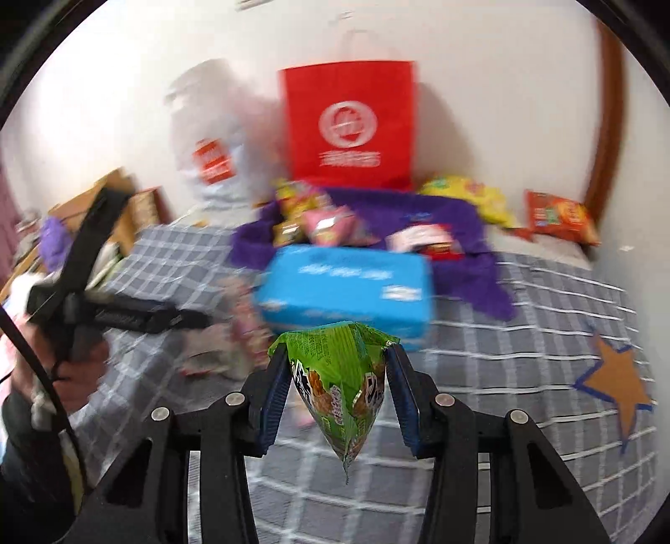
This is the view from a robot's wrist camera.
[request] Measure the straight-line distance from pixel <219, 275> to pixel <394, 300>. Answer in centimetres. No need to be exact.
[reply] 25 cm
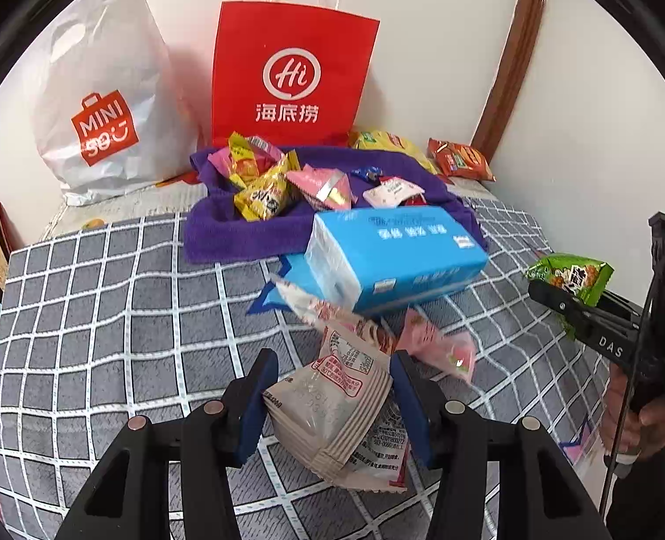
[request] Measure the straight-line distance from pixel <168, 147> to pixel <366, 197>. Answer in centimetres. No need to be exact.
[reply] 29 cm
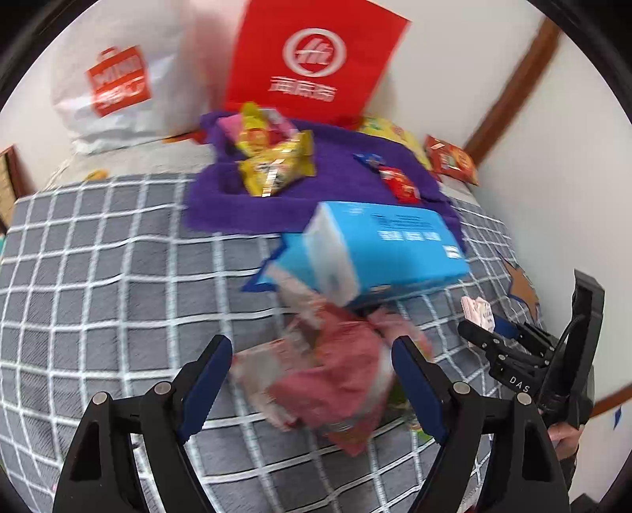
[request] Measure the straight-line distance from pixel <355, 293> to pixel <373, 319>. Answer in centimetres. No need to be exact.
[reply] 4 cm
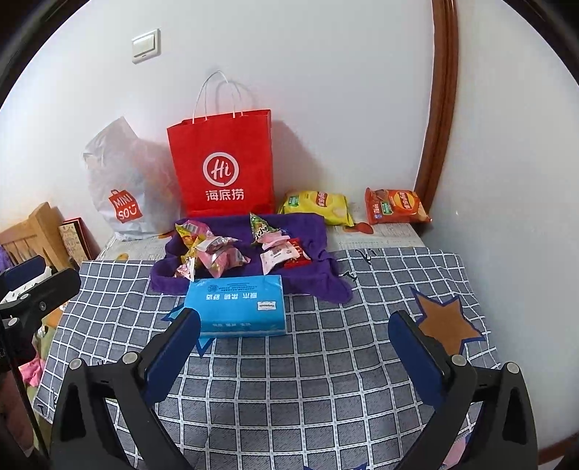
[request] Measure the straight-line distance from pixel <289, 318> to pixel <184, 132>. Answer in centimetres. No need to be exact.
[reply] 43 cm
